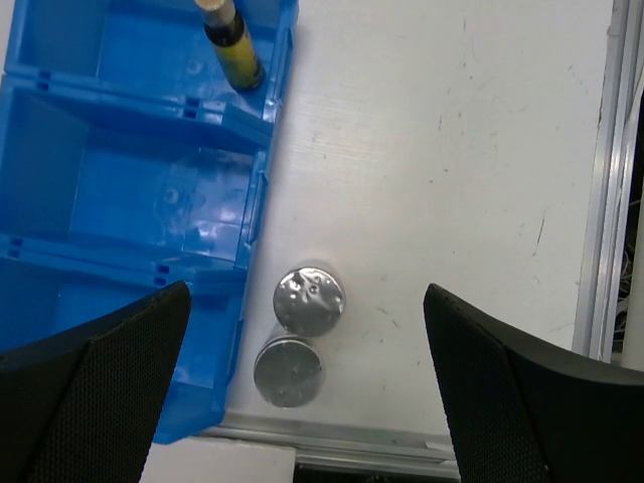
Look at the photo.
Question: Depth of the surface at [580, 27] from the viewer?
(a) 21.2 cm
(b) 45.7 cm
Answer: (b) 45.7 cm

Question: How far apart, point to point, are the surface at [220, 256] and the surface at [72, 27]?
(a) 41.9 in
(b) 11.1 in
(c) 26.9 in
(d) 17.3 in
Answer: (b) 11.1 in

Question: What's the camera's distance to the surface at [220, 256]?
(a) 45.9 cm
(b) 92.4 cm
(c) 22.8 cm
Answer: (a) 45.9 cm

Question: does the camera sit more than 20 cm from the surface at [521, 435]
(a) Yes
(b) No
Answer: (b) No

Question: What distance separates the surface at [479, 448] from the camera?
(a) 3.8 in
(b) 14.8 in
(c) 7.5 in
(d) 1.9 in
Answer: (a) 3.8 in

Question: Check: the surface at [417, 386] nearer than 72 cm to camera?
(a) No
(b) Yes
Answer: (b) Yes

